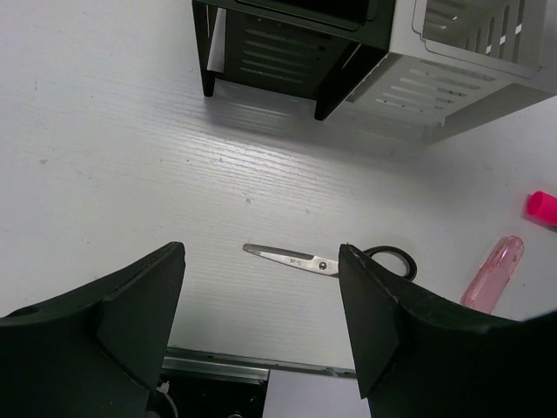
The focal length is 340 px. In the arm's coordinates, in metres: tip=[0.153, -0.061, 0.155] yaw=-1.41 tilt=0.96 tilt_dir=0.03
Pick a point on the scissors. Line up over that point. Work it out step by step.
Scissors: pixel (318, 265)
Spot straight below the gripper: (235, 242)
Error right in the picture ≈ 0.074 m
Error up in the picture ≈ -0.020 m
Picture right, in the arm's axes = (cos(yaw), sin(yaw)) = (cos(-1.41), sin(-1.41)) = (0.160, -0.987)
Picture up, in the arm's axes = (-sin(yaw), cos(yaw)) = (0.987, 0.160)
Move = error right * picture right + error up * picture up = 0.074 * (0.160, -0.987) + (-0.020) * (0.987, 0.160) = (-0.008, -0.076) m
New position = tip + move = (0.153, -0.061) + (-0.008, -0.076) = (0.145, -0.137) m
Length of the move = sqrt((-0.008)^2 + (-0.076)^2) = 0.076 m
Lined up to begin with (within 0.02 m)? 0.076 >= 0.02, so no
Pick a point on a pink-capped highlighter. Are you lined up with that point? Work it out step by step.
Pink-capped highlighter: pixel (482, 295)
Spot straight below the gripper: (235, 242)
Error right in the picture ≈ 0.229 m
Error up in the picture ≈ -0.049 m
Picture right, in the arm's axes = (cos(yaw), sin(yaw)) = (cos(-1.41), sin(-1.41)) = (0.160, -0.987)
Picture up, in the arm's axes = (-sin(yaw), cos(yaw)) = (0.987, 0.160)
Move = error right * picture right + error up * picture up = 0.229 * (0.160, -0.987) + (-0.049) * (0.987, 0.160) = (-0.012, -0.234) m
New position = tip + move = (0.153, -0.061) + (-0.012, -0.234) = (0.141, -0.295) m
Length of the move = sqrt((-0.012)^2 + (-0.234)^2) = 0.234 m
Lined up (within 0.02 m)? 0.234 >= 0.02, so no
